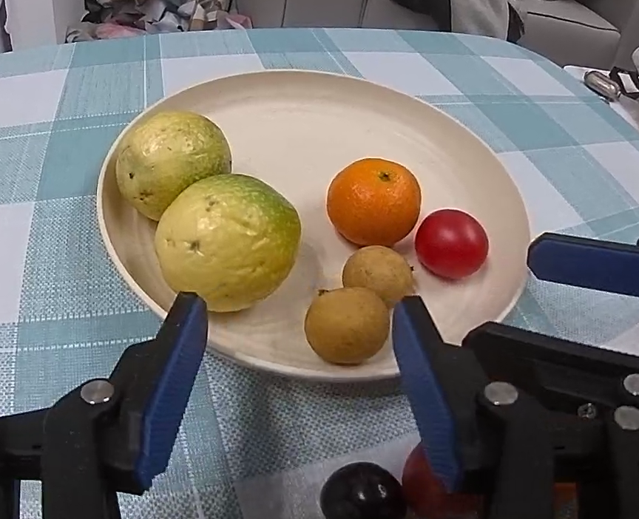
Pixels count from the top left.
### depth of the surface at (166, 381)
A rough figure will do.
86 millimeters

### The surface at (574, 338) from the surface at (134, 373), distance? A rough figure will do.
188 millimeters

### Depth to the surface at (442, 312), please. A rough figure will do.
184 millimeters

### Q: distance between the surface at (166, 381) and the surface at (293, 449)? A rough figure will do.
74 millimeters

### Taking depth into account, what's the distance between the surface at (515, 362) and the surface at (442, 312)? A rough figure will do.
72 millimeters

### Are the camera and the surface at (515, 362) separated by more than 200 millimeters?
No

